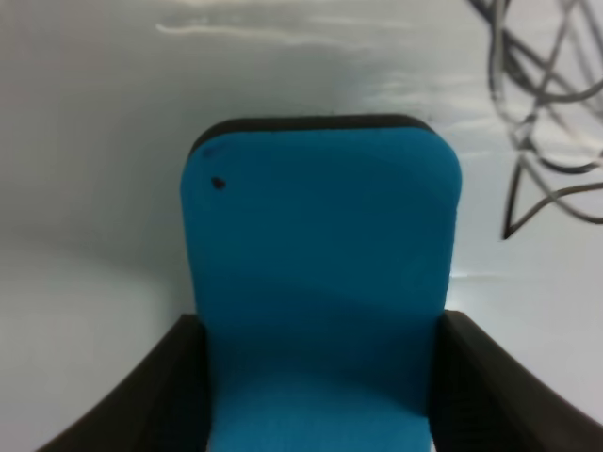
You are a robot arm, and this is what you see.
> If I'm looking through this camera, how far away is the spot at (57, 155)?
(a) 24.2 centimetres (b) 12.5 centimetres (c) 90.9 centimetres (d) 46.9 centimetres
b
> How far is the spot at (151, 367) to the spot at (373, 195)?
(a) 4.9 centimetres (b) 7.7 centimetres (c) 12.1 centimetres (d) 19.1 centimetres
a
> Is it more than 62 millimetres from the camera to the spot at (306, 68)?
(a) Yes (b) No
a
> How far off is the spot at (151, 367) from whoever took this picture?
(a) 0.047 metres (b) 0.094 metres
b
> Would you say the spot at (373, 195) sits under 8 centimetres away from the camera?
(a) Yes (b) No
b
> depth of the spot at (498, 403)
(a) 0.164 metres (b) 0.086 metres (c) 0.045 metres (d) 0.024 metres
b
